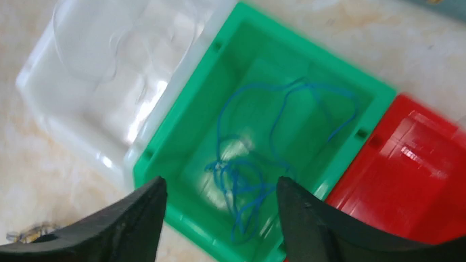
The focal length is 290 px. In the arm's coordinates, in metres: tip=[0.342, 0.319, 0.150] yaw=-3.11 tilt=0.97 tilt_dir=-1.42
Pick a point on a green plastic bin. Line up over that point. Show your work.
Green plastic bin: at (257, 53)
Spot straight below the gripper: (249, 176)
Error right in the image ~ 0.010 m
Error up in the image ~ 0.104 m
Image right, in the arm's axes = (cos(yaw), sin(yaw)) = (cos(-3.11), sin(-3.11)) = (-1.000, -0.032)
Image up, in the arm's axes = (-sin(yaw), cos(yaw)) = (0.032, -1.000)
Move = error right * image right + error up * image up = 0.010 * (-1.000, -0.032) + 0.104 * (0.032, -1.000) = (-0.007, -0.104) m
Goal = tip + move = (0.342, 0.319) + (-0.007, -0.104) = (0.335, 0.215) m
Length of the move = sqrt((-0.007)**2 + (-0.104)**2) = 0.104 m
Already lined up (within 0.02 m)? 0.104 >= 0.02, so no
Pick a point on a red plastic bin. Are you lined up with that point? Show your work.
Red plastic bin: at (427, 186)
Spot straight below the gripper: (249, 176)
Error right in the image ~ 0.152 m
Error up in the image ~ -0.009 m
Image right, in the arm's axes = (cos(yaw), sin(yaw)) = (cos(-3.11), sin(-3.11)) = (-1.000, -0.032)
Image up, in the arm's axes = (-sin(yaw), cos(yaw)) = (0.032, -1.000)
Move = error right * image right + error up * image up = 0.152 * (-1.000, -0.032) + (-0.009) * (0.032, -1.000) = (-0.152, 0.004) m
Goal = tip + move = (0.342, 0.319) + (-0.152, 0.004) = (0.190, 0.323) m
Length of the move = sqrt((-0.152)**2 + 0.004**2) = 0.152 m
Lined up (within 0.02 m)? 0.152 >= 0.02, so no
